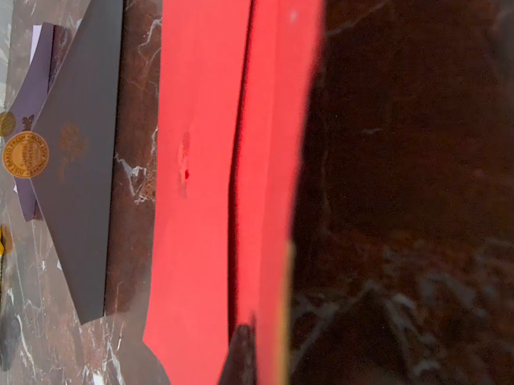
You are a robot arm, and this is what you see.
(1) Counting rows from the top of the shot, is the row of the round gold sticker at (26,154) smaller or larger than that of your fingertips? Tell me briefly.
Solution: The row number is smaller for the round gold sticker at (26,154).
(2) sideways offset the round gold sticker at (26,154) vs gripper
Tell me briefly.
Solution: Maybe 13.0cm left.
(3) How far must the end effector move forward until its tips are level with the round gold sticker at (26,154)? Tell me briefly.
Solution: Around 10.3cm to go.
